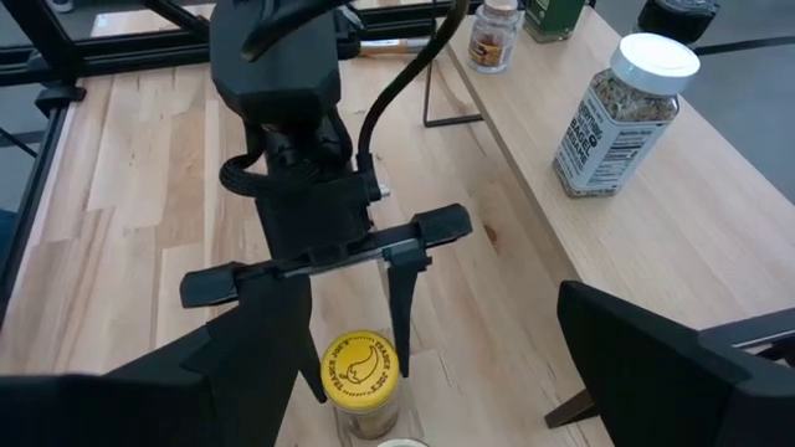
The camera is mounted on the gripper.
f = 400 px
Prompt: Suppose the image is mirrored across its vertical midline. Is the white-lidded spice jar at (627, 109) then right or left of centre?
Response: Left.

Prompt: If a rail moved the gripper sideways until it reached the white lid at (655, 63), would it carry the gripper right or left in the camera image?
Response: Right.

